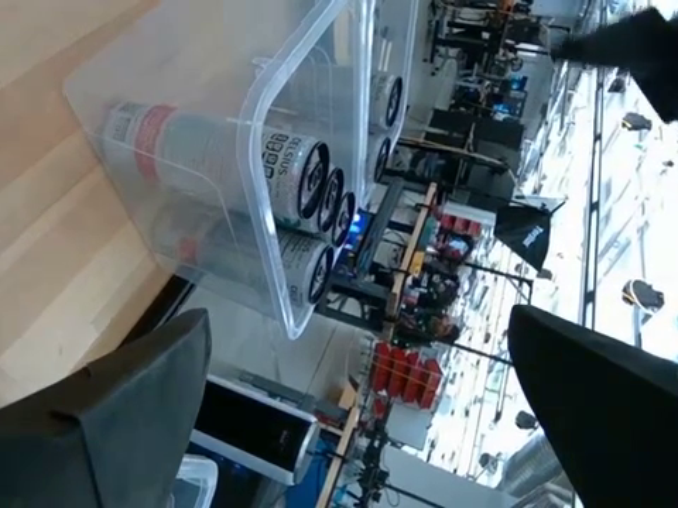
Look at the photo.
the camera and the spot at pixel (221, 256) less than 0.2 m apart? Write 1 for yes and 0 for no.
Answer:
0
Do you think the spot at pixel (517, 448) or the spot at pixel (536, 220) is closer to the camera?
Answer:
The spot at pixel (536, 220) is closest.
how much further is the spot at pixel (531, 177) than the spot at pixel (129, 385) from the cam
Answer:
It's 5.02 m deeper.
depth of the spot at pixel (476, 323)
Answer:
4.29 m, roughly.
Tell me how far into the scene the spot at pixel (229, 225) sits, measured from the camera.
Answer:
Maybe 0.31 m.
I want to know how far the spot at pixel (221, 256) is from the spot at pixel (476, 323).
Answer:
Around 4.20 m, point to point.
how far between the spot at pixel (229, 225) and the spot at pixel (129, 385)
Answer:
That's roughly 0.25 m.
